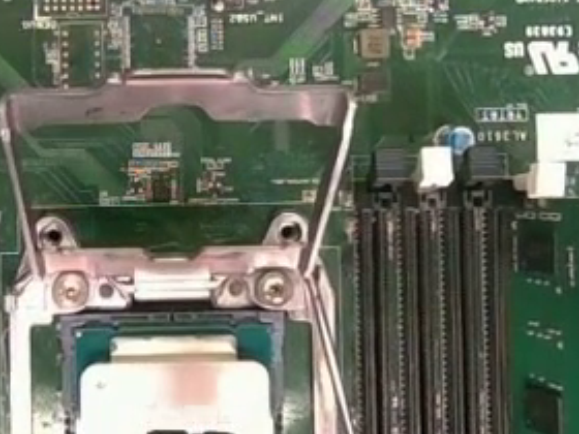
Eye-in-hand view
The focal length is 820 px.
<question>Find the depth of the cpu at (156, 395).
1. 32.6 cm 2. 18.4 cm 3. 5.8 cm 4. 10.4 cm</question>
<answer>2.</answer>
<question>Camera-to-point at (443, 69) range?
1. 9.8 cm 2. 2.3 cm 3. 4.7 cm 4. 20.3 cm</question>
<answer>4.</answer>
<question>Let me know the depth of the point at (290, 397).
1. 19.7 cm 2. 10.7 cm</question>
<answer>1.</answer>
